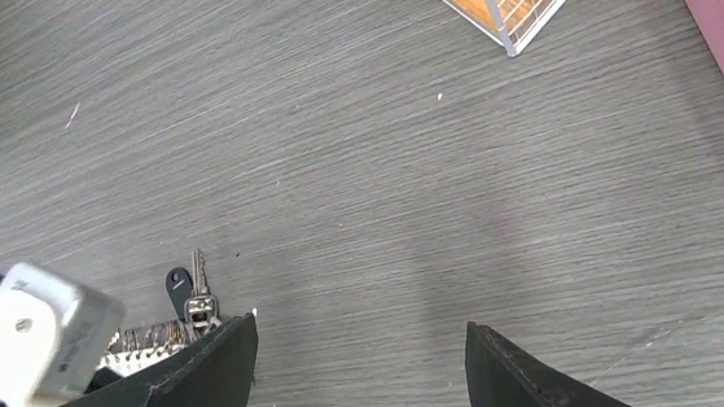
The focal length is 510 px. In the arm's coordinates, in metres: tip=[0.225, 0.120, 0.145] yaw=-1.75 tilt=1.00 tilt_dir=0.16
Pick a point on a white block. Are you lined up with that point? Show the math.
White block: pixel (29, 333)
Going straight down, the gripper lands at: (476, 320)
Gap right in the picture ≈ -0.111 m
Gap up in the picture ≈ -0.003 m
Picture right, in the arm's axes = (cos(yaw), sin(yaw)) = (cos(-1.75), sin(-1.75)) = (-0.178, -0.984)
Picture up, in the arm's axes = (-sin(yaw), cos(yaw)) = (0.984, -0.178)
Move = gap right · picture right + gap up · picture up = -0.111 · (-0.178, -0.984) + (-0.003) · (0.984, -0.178) = (0.017, 0.110) m
New position = tip + move = (0.225, 0.120) + (0.017, 0.110) = (0.242, 0.230) m
Distance to move = √(0.017² + 0.110²) = 0.111 m
Lined up (within 0.02 m)? 0.111 ≥ 0.02, so no
